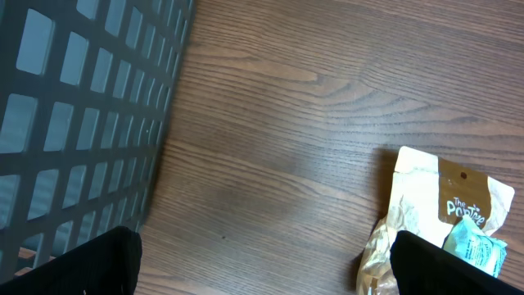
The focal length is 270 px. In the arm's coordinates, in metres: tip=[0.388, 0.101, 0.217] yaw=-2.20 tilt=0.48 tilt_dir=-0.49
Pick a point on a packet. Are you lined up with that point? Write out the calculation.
Packet: at (479, 249)
Going straight down, the gripper lands at: (274, 179)
Offset right in the picture ≈ 0.186 m
Offset up in the picture ≈ -0.053 m
Picture right, in the arm's axes = (cos(yaw), sin(yaw)) = (cos(-2.20), sin(-2.20)) = (-0.589, -0.808)
Picture up, in the arm's axes = (-sin(yaw), cos(yaw)) = (0.808, -0.589)
Move = offset right × picture right + offset up × picture up = 0.186 × (-0.589, -0.808) + (-0.053) × (0.808, -0.589) = (-0.152, -0.119) m
Target = tip + move = (0.388, 0.101) + (-0.152, -0.119) = (0.236, -0.018) m
Length of the move = √((-0.152)² + (-0.119)²) = 0.193 m
Lined up (within 0.02 m)? 0.193 ≥ 0.02, so no
